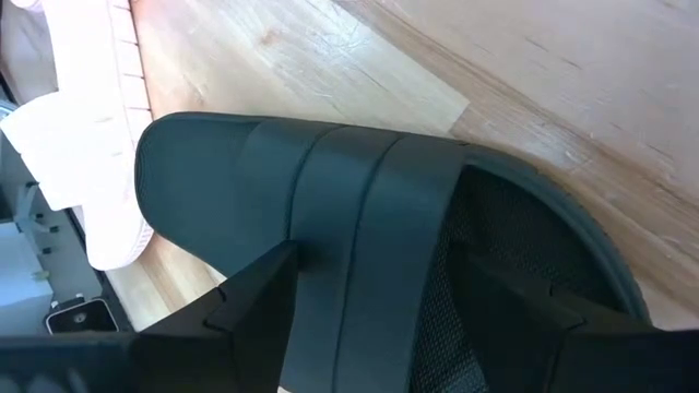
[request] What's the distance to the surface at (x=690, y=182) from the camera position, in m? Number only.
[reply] 0.095
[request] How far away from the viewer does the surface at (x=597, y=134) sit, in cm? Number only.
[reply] 10.6
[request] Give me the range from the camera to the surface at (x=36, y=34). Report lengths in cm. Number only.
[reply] 38.4
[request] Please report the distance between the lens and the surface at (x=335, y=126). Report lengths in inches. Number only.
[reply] 5.2
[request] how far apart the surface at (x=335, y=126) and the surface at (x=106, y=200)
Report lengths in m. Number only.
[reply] 0.195
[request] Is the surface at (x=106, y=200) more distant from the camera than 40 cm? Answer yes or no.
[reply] No
